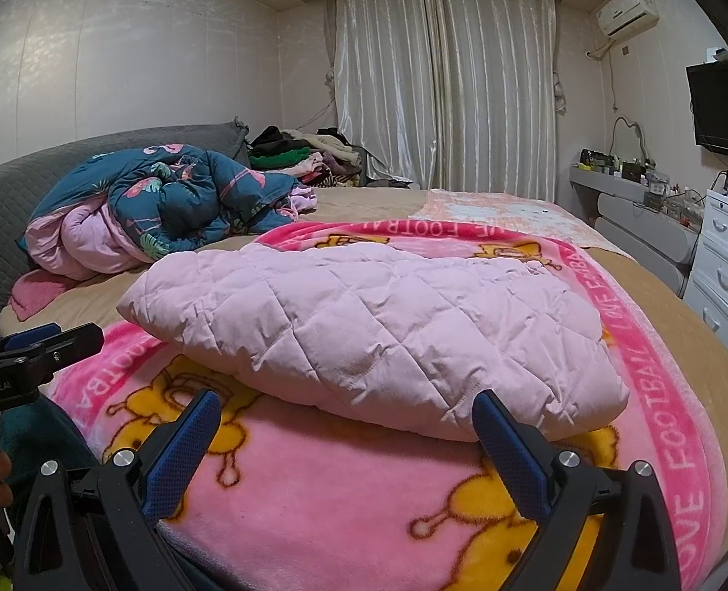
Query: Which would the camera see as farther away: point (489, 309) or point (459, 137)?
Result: Point (459, 137)
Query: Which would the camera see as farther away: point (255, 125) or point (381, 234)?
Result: Point (255, 125)
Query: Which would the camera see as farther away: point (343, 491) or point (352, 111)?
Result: Point (352, 111)
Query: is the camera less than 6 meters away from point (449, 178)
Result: Yes
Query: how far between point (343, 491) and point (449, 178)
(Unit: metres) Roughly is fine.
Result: Around 2.8 meters
